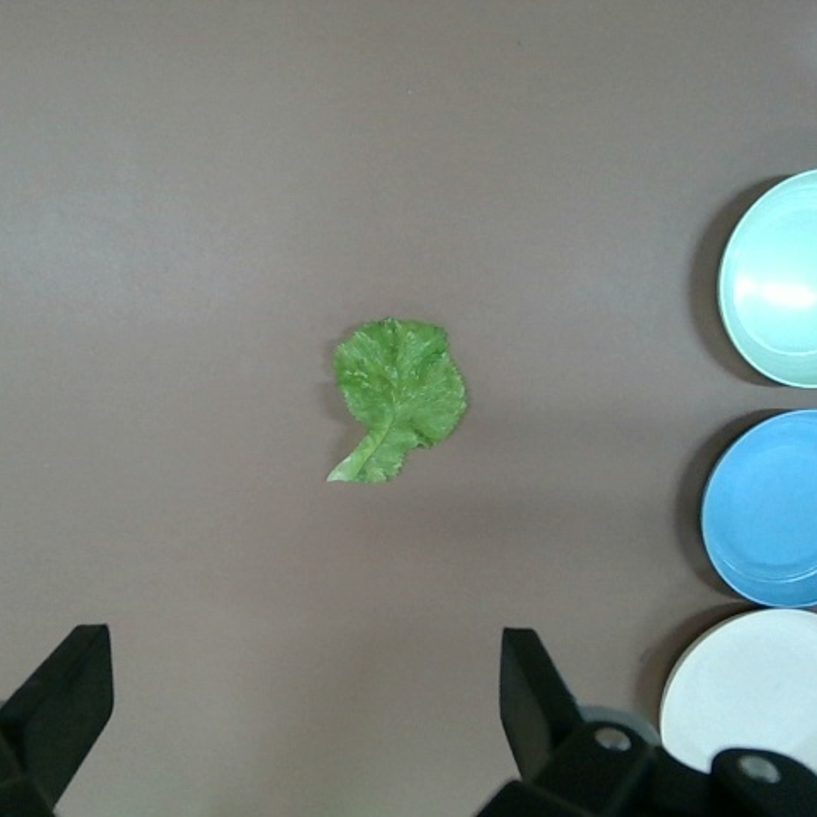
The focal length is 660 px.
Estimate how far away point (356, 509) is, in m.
0.629
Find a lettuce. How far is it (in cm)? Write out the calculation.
Pixel: (397, 375)
Endpoints: (396, 475), (402, 320)
Size in pixels = sqrt((402 - 396)^2 + (475 - 320)^2) = 155 px
Actual size ≈ 14.3 cm
Distance = focal length * actual size / size in pixels = 660 * 14.3 / 155 = 60.9 cm
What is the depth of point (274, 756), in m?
0.660
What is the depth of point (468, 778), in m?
0.675
